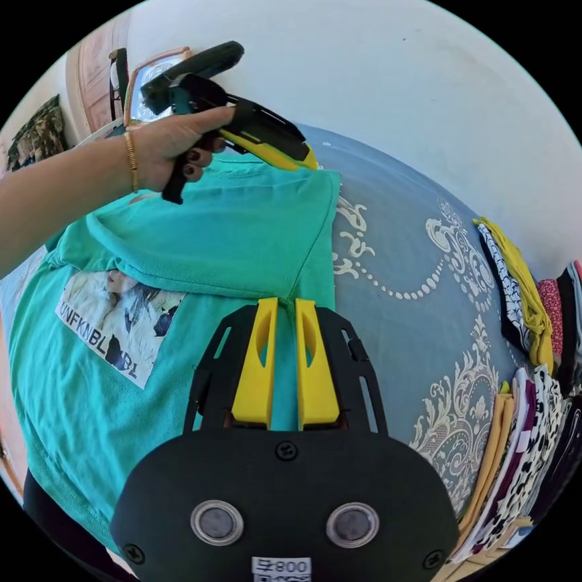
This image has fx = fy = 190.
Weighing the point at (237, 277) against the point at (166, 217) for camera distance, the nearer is the point at (237, 277).
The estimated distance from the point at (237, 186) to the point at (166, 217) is 13.1 cm.
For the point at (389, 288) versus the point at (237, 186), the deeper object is the point at (237, 186).
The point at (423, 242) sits 31.0 cm from the camera.
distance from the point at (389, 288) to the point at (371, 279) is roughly 3.0 cm
